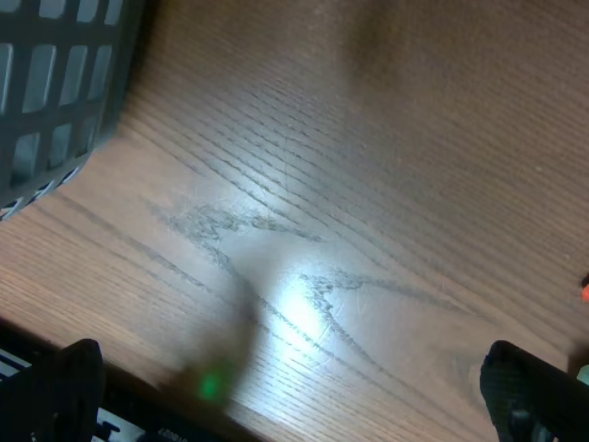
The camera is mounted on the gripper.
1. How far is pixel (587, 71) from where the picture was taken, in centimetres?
20.5 cm
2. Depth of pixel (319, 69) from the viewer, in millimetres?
225 mm
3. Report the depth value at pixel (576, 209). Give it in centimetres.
23.0 cm
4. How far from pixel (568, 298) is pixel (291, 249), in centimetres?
17.7 cm
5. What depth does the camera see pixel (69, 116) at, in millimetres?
180 mm
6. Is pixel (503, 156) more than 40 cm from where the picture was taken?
no
